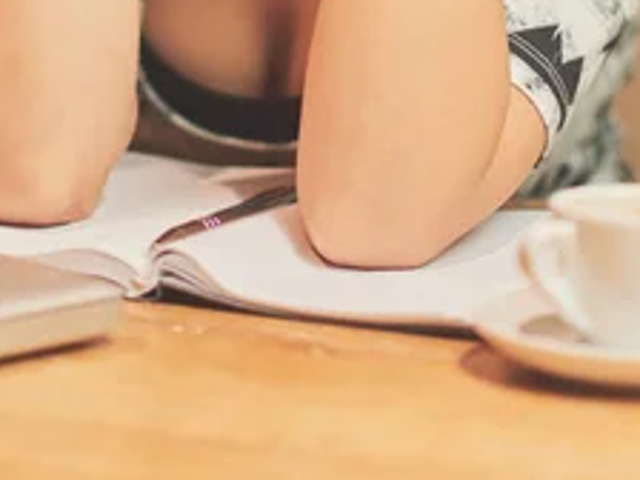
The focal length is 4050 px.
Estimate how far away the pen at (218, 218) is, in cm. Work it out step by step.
Edges: (155, 243), (294, 189)
Actual size across the line of sight ≈ 5.8 cm
Size in pixels = √((294 - 155)² + (243 - 189)²) = 149 px
Depth = focal length × actual size / size in pixels = 4050 × 5.8 / 149 = 157.7 cm
